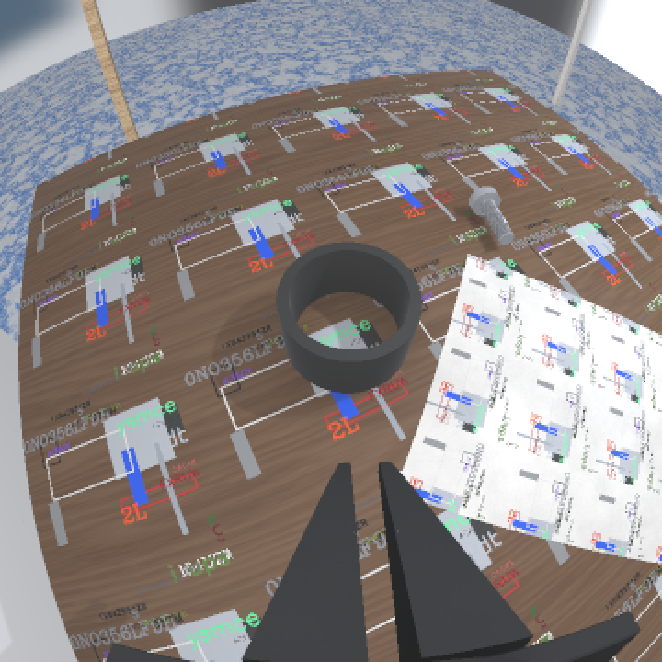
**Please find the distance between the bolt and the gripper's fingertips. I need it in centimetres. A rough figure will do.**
30 centimeters

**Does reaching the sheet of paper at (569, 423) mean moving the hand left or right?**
right

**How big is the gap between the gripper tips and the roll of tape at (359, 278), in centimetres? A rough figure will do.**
19 centimeters

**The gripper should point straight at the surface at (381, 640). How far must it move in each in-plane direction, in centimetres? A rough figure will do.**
2 centimeters to the right, 15 centimeters down

